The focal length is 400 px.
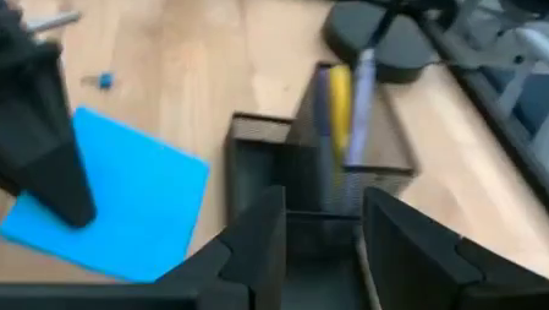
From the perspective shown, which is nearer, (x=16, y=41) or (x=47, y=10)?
(x=16, y=41)

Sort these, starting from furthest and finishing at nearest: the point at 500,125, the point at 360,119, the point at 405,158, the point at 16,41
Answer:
the point at 500,125 → the point at 360,119 → the point at 405,158 → the point at 16,41

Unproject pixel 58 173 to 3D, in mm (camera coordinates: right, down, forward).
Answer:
(-91, 8, 168)

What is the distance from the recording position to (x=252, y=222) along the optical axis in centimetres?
8.1

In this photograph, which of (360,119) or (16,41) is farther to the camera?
(360,119)

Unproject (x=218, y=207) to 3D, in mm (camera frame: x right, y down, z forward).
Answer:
(-43, 40, 305)

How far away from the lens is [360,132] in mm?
288

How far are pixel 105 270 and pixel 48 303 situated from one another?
0.150 m

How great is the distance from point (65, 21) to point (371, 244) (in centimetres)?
40.3

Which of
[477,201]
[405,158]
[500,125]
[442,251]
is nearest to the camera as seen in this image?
[442,251]

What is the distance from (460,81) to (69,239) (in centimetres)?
51.3

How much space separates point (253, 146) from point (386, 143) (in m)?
0.127

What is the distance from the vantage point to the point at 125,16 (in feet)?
1.386

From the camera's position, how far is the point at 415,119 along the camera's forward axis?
453 millimetres

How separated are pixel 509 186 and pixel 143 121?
0.379m

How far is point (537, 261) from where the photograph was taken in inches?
14.21

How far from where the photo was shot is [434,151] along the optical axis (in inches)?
16.69

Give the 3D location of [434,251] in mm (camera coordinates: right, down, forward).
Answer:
(28, 17, 68)

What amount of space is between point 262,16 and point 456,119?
0.278m

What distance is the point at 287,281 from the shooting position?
0.276 metres

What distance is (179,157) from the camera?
0.206 metres

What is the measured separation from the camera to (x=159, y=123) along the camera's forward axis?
341 mm
